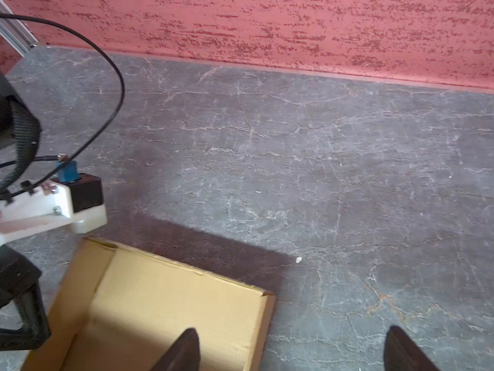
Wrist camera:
**If the gripper moves 0.06m in the direction it points, is it still short of the box @ [131, 297], or not? Write 1 for yes and 0 for no.**
1

**Which way should I jog the tool to line it up with the box @ [131, 297], left or right?**
Left, judging by the image.

